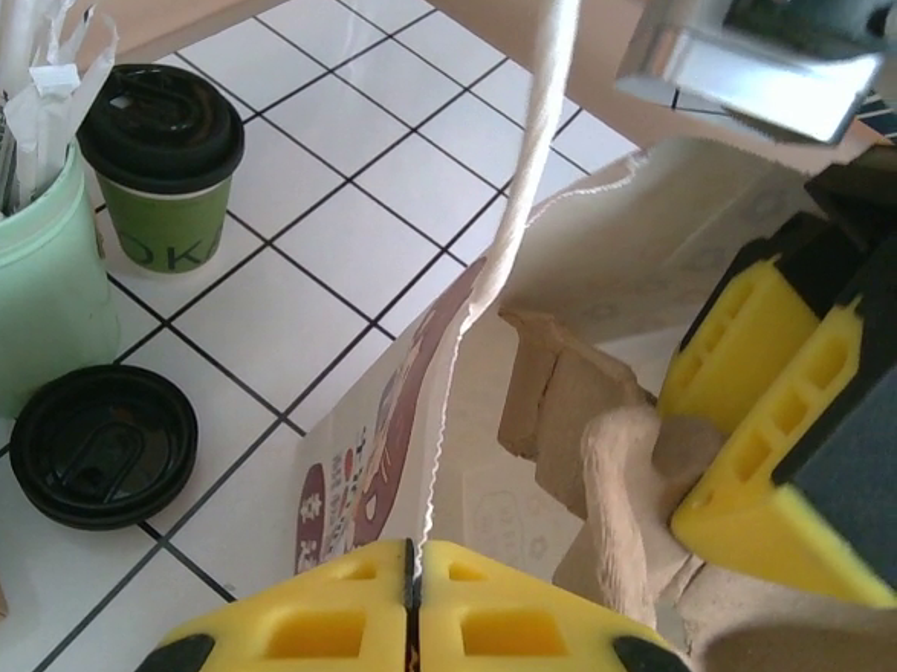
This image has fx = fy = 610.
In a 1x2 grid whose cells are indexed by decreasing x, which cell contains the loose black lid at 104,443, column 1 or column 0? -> column 1
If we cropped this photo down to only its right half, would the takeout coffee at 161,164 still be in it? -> no
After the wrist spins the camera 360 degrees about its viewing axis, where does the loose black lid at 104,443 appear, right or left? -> left
